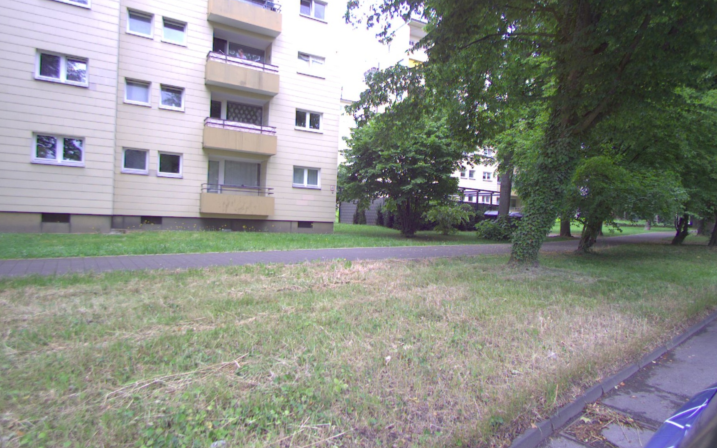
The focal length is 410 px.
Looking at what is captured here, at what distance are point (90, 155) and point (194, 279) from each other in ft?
34.8

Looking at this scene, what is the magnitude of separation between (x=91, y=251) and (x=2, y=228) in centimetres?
659

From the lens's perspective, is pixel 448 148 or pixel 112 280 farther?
pixel 448 148

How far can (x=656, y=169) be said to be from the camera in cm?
1229

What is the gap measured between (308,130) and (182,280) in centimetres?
1448

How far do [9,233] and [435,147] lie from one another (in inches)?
586

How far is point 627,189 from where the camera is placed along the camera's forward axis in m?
10.6

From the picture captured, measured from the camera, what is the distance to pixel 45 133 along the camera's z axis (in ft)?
44.1

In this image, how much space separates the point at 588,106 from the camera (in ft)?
24.6

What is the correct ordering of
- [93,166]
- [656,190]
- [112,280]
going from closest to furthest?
[112,280] < [656,190] < [93,166]

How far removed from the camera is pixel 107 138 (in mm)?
14234

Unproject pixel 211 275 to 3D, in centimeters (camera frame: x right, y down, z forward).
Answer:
(-244, 83, 678)

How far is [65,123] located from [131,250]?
7.10m

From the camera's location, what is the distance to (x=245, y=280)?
6.48 metres

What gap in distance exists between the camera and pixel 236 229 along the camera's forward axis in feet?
59.3

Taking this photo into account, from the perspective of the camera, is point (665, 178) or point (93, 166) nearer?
point (665, 178)

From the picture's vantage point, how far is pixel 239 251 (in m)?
10.6

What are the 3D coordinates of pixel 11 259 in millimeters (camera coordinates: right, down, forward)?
(-6838, 671, 7958)

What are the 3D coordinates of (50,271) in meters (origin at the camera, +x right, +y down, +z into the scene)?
(-4.96, 0.74, 6.53)

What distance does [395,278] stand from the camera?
706 centimetres

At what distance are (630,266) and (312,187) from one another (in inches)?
525

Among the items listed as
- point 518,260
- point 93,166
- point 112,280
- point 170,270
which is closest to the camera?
point 112,280
